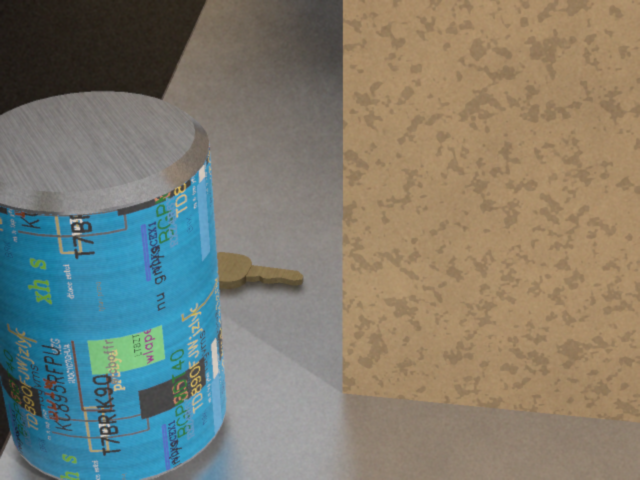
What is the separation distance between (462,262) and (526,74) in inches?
2.73

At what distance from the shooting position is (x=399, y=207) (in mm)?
378

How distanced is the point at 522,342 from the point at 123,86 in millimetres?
2459

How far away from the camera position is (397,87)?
357mm

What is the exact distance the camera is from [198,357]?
14.67 inches

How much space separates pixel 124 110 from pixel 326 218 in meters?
0.173

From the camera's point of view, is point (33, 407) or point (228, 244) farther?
point (228, 244)

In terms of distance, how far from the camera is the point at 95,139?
352 millimetres

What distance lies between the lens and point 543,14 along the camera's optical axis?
33.7 cm

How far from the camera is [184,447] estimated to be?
0.383 metres

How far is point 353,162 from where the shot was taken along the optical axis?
1.222 ft

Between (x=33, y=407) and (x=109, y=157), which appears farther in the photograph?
(x=33, y=407)

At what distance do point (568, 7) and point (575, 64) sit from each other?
0.018 m

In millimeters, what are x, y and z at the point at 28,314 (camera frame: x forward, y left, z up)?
(346, 86, -22)

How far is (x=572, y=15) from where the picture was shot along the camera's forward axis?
0.336 metres

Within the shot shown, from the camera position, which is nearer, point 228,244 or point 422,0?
point 422,0

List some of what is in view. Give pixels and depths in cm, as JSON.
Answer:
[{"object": "key", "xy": [245, 272], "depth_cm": 48.3}]

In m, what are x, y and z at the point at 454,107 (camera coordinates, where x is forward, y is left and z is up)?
(0.357, -0.041, 0.040)
